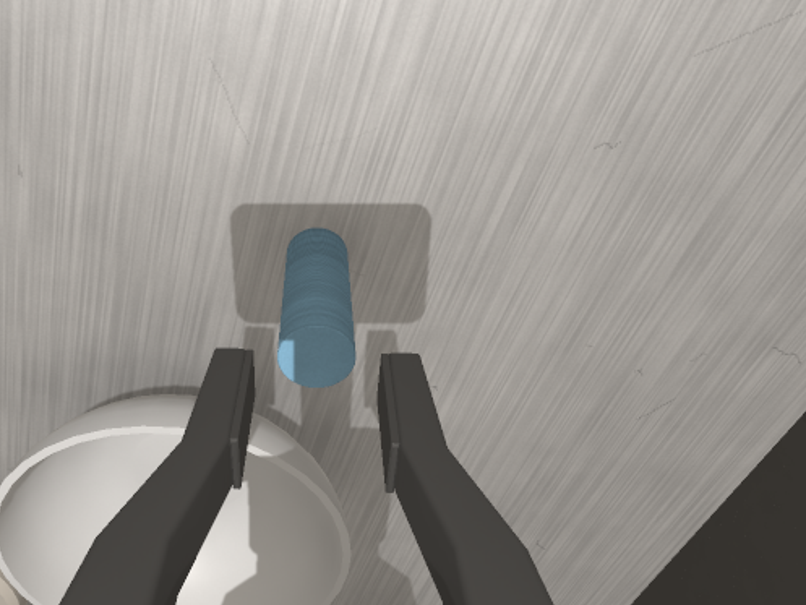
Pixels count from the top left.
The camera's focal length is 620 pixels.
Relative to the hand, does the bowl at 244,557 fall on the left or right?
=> Left for the bowl at 244,557.
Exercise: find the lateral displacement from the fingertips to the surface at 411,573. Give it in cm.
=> Around 4.4cm to the right.
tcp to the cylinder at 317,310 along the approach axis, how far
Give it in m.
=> 0.015m.
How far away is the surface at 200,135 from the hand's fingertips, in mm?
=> It measures 84mm.
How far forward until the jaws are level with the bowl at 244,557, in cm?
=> 4.9cm from the fingertips.
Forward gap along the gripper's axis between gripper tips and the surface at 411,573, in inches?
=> 2.6in ahead.
